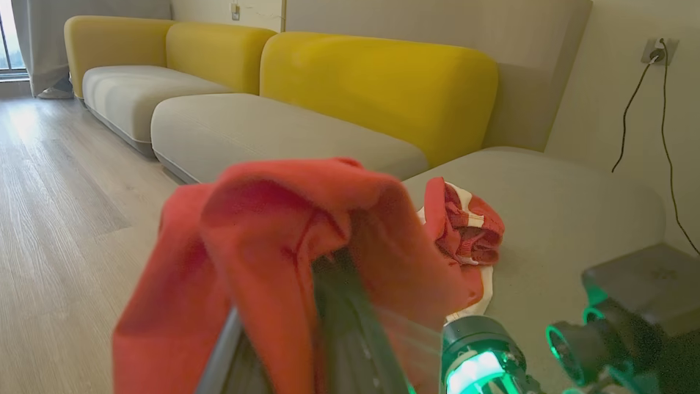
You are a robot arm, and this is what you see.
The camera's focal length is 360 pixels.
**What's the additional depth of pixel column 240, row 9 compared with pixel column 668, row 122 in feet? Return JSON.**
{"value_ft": 3.5}

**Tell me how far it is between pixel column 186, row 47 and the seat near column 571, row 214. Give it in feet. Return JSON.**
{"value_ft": 8.0}

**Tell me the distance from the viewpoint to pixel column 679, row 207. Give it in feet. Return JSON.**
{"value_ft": 4.3}

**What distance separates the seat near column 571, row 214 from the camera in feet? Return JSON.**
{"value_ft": 2.7}

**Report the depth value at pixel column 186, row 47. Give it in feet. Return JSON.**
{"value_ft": 7.6}

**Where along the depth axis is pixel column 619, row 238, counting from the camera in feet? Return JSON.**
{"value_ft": 2.5}

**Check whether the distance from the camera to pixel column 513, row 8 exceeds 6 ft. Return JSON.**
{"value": false}

